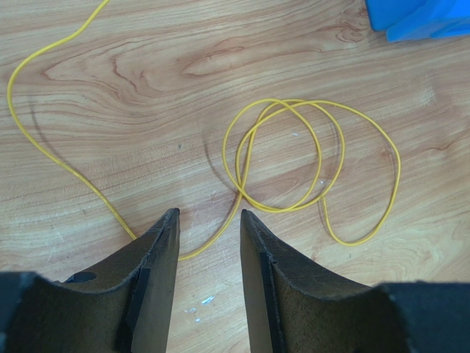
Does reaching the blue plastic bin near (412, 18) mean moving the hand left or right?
right

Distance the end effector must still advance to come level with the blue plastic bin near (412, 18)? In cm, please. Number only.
13.4

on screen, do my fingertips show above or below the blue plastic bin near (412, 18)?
below

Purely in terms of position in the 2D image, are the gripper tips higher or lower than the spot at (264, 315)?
higher

